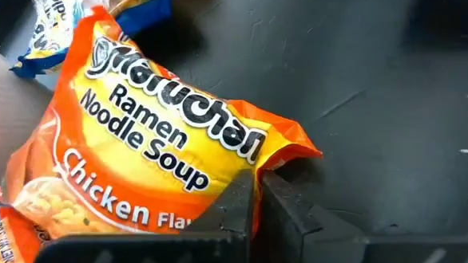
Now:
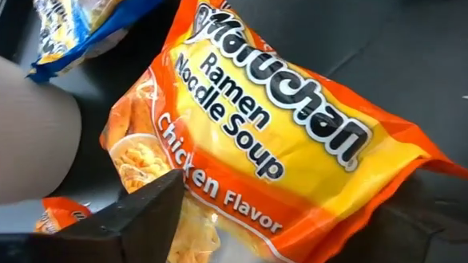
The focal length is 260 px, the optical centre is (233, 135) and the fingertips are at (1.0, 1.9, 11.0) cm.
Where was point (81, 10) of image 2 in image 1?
[82, 12]
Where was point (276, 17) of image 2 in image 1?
[281, 50]
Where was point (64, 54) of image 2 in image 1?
[56, 52]
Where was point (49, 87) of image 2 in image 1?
[33, 84]
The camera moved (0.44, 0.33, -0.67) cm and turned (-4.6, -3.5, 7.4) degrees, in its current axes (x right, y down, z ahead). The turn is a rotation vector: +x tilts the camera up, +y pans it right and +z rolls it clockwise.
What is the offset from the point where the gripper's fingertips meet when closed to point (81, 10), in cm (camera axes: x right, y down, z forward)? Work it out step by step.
In image 1: (82, 12)
Lens distortion: small
Corrected for the turn = (82, 12) rotated by (4.6, 3.5, -7.4) degrees = (81, 10)
Disparity in x = 81 - 81 = 0 px, too small to triangulate
Depth by eye ≈ 16.9 cm
Right of the camera ≈ -10.0 cm
Down from the camera ≈ -8.3 cm
From the fingertips = (right, down, depth) - fingertips = (-10.0, -8.3, 16.9) - (1.0, 1.9, 11.0) = (-11.0, -10.2, 5.9) cm
Would the fingertips close on that exact spot? no
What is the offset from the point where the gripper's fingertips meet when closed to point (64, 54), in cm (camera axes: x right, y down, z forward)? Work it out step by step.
In image 1: (56, 52)
Lens distortion: small
Corrected for the turn = (56, 52) rotated by (4.6, 3.5, -7.4) degrees = (64, 55)
Disparity in y = 55 - 54 = 1 px, too small to triangulate
Depth by eye ≈ 16.4 cm
Right of the camera ≈ -10.8 cm
Down from the camera ≈ -5.2 cm
From the fingertips = (right, down, depth) - fingertips = (-10.8, -5.2, 16.4) - (1.0, 1.9, 11.0) = (-11.8, -7.1, 5.4) cm
Would the fingertips close on that exact spot? no
